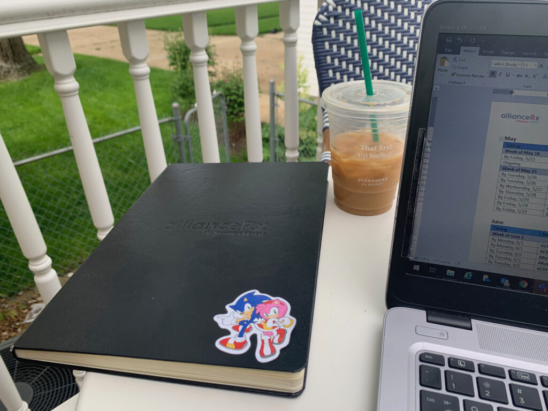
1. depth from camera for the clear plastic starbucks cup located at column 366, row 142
It's about 65.3 cm away.
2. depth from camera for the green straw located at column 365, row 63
It's about 64.2 cm away.
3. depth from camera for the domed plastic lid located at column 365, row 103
It's about 64.4 cm away.
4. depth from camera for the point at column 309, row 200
It's about 64.2 cm away.
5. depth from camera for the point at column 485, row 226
It's about 51.1 cm away.
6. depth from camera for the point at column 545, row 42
It's about 47.1 cm away.
